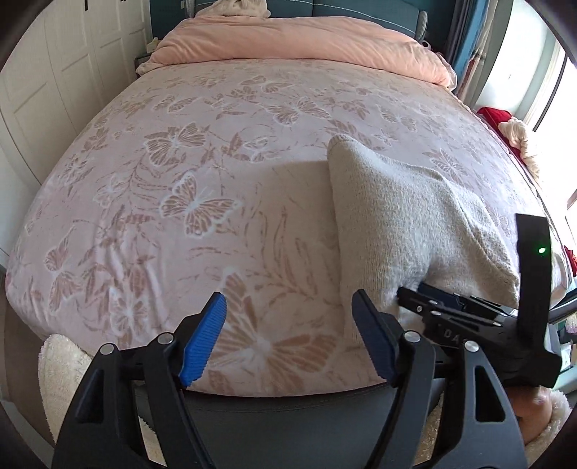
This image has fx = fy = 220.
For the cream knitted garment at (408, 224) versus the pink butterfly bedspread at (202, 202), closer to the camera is the cream knitted garment.
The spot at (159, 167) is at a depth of 31.0cm.
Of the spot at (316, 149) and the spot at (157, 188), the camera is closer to the spot at (157, 188).
